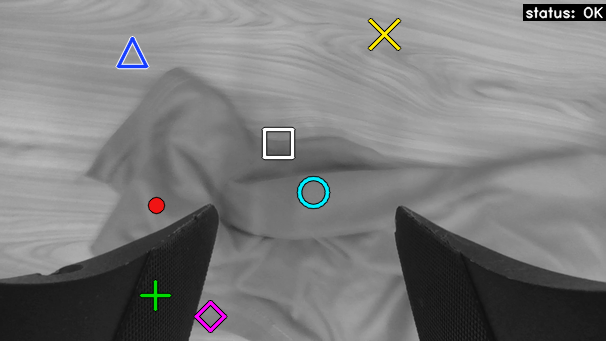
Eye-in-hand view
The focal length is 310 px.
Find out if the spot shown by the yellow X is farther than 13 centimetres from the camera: Yes.
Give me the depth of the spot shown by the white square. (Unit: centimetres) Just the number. 27
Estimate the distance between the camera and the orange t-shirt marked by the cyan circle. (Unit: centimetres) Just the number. 28
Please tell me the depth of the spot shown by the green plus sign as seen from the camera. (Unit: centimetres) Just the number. 9
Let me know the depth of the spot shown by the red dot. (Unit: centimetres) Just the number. 25
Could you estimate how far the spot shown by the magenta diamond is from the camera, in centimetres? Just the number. 27
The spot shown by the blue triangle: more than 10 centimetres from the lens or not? Yes.
